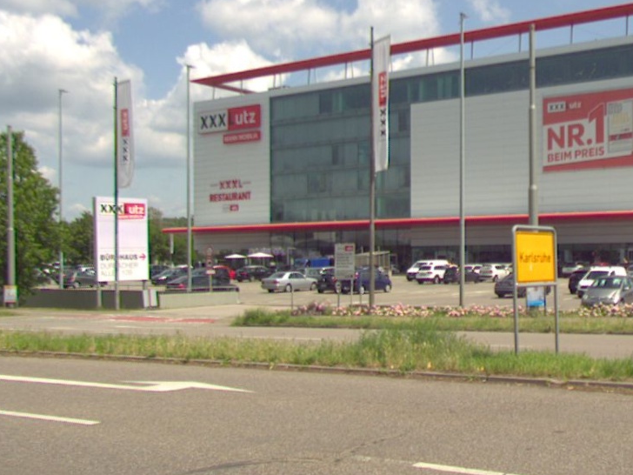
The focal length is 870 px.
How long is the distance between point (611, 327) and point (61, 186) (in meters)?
46.3

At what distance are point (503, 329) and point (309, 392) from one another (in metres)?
15.7

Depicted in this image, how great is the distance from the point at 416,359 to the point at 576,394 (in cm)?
264

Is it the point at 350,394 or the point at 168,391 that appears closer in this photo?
the point at 350,394

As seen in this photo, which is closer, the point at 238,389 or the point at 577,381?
the point at 577,381

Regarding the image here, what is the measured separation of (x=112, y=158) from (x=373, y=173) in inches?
637

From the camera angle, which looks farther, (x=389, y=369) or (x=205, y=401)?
(x=389, y=369)

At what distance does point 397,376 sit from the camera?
34.1 ft

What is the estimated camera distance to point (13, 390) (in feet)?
37.3

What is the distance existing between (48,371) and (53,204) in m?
42.3

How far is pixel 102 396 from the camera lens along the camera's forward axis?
1026 cm

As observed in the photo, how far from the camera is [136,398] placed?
10.0 metres

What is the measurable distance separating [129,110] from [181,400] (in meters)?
36.6

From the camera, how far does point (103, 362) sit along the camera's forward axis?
14.1m

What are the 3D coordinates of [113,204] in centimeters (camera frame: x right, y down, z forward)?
(-1022, -160, 4757)

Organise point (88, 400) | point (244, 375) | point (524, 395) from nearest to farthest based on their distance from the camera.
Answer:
1. point (524, 395)
2. point (88, 400)
3. point (244, 375)

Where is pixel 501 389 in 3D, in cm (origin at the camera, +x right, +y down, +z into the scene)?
(200, 159, 914)

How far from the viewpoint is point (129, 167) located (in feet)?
147

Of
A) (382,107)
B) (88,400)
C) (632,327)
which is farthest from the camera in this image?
(382,107)

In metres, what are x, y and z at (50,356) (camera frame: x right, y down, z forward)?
(-4.27, 1.91, 15.17)

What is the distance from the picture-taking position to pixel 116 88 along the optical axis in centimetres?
4535

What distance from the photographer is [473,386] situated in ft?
31.0

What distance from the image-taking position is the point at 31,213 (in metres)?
52.6
